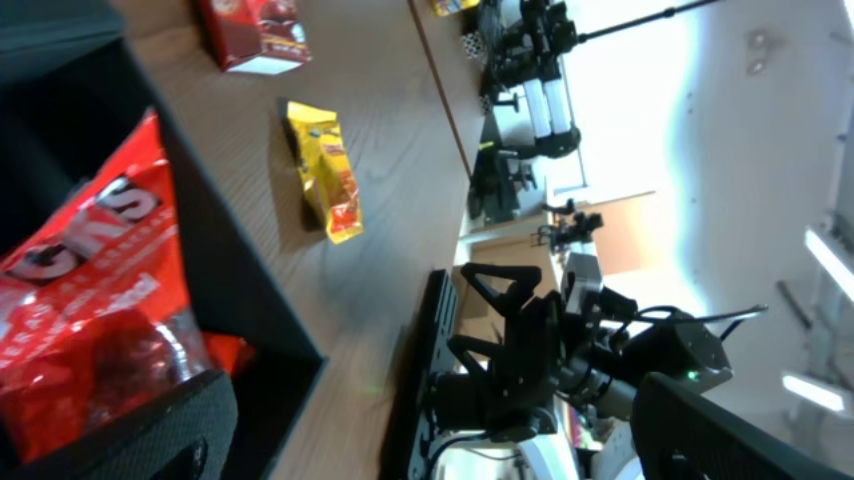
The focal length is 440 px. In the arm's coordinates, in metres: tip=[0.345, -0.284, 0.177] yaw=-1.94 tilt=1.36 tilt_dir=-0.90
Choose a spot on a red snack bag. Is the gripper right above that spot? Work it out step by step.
Red snack bag: at (102, 346)
Going straight down, the gripper lands: left of the image
Offset right in the image ≈ 0.013 m
Offset up in the image ≈ 0.031 m
Image right, in the arm's axes = (cos(yaw), sin(yaw)) = (cos(-1.94), sin(-1.94)) = (-0.361, -0.933)
Image up, in the arm's axes = (-sin(yaw), cos(yaw)) = (0.933, -0.361)
Move = offset right * image right + offset up * image up = 0.013 * (-0.361, -0.933) + 0.031 * (0.933, -0.361) = (0.024, -0.023) m
Target = tip + move = (0.345, -0.284) + (0.024, -0.023) = (0.369, -0.307) m
Length of the move = sqrt(0.024^2 + (-0.023)^2) = 0.033 m
Lined up (within 0.02 m)? 0.033 >= 0.02, so no
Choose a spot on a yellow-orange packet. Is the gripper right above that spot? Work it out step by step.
Yellow-orange packet: at (330, 188)
Going straight down, the gripper lands: left of the image
Offset right in the image ≈ 0.152 m
Offset up in the image ≈ 0.216 m
Image right, in the arm's axes = (cos(yaw), sin(yaw)) = (cos(-1.94), sin(-1.94)) = (-0.361, -0.933)
Image up, in the arm's axes = (-sin(yaw), cos(yaw)) = (0.933, -0.361)
Move = offset right * image right + offset up * image up = 0.152 * (-0.361, -0.933) + 0.216 * (0.933, -0.361) = (0.147, -0.220) m
Target = tip + move = (0.345, -0.284) + (0.147, -0.220) = (0.492, -0.504) m
Length of the move = sqrt(0.147^2 + (-0.220)^2) = 0.265 m
Lined up (within 0.02 m)? 0.265 >= 0.02, so no
